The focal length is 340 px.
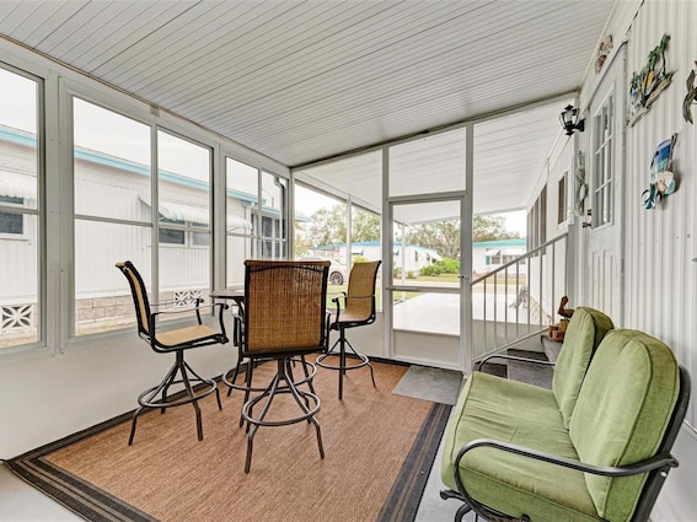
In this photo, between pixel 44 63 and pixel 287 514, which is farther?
pixel 44 63

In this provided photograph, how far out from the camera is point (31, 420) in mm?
2137

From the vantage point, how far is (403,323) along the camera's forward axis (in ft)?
13.6

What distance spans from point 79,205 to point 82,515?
196cm

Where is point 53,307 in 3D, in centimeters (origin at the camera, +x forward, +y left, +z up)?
(227, 202, -32)

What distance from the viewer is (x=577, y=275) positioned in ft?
10.3

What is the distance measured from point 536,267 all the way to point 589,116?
206 cm

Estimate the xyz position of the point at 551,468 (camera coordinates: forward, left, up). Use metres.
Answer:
(1.28, -0.76, -0.78)

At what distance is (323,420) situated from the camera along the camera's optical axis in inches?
104

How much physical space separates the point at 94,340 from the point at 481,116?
166 inches

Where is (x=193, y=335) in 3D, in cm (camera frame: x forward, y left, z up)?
(254, 118, -57)

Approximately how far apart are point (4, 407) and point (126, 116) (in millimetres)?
2215

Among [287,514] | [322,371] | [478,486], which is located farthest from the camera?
[322,371]

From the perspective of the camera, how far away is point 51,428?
7.31ft

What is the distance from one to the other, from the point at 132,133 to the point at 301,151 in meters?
1.91

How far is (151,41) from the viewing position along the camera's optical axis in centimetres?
209

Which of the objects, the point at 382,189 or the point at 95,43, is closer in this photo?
the point at 95,43

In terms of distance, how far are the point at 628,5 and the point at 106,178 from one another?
12.1ft

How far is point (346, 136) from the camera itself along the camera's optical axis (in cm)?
393

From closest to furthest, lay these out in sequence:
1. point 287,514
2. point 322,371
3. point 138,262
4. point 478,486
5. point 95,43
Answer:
1. point 478,486
2. point 287,514
3. point 95,43
4. point 138,262
5. point 322,371

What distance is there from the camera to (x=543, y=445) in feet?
4.82

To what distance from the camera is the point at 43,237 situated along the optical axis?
2.24 meters
